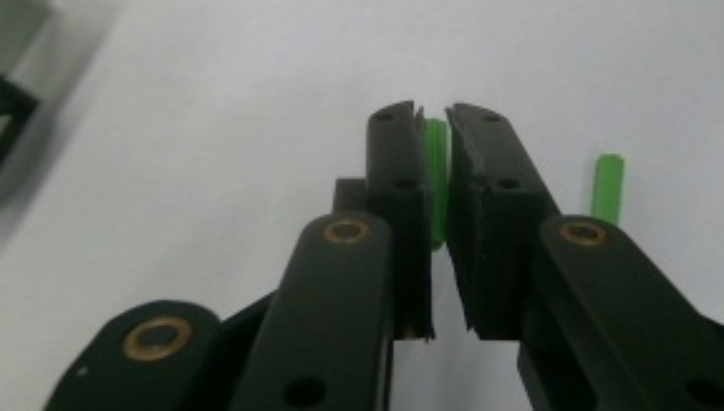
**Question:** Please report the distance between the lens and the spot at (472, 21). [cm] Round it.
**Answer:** Close to 15 cm.

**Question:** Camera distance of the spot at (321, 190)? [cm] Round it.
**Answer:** Maybe 14 cm.

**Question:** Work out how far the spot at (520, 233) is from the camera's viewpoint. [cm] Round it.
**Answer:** It's about 8 cm away.

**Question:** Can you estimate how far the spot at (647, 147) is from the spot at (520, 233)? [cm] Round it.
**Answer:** approx 9 cm

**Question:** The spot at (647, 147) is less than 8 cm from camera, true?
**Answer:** No

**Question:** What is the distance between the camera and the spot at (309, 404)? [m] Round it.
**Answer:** About 0.06 m.

